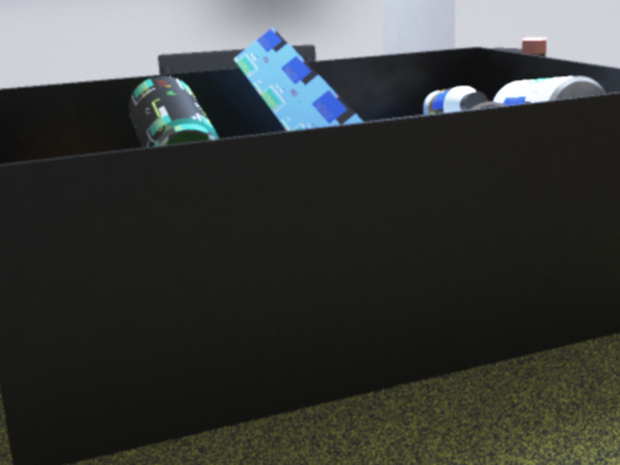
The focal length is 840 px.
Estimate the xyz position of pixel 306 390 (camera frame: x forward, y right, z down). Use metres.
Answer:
(0.658, -0.002, 0.123)

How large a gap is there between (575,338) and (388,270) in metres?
0.20

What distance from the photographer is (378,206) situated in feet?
2.08

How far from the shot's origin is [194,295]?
605 mm

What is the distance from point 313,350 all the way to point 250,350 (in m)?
0.05

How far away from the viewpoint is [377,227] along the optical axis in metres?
0.64

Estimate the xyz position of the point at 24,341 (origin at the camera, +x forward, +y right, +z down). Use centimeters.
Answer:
(57.5, -19.1, 7.3)

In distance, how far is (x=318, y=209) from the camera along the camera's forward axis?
24.34 inches

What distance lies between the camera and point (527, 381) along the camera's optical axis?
67.9 centimetres

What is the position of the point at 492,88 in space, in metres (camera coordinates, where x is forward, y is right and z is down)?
(1.045, 0.232, -0.182)

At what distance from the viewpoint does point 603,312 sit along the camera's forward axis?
2.418 ft

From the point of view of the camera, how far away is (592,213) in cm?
70.3

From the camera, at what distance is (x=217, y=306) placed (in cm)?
61.4

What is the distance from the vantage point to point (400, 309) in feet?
2.19
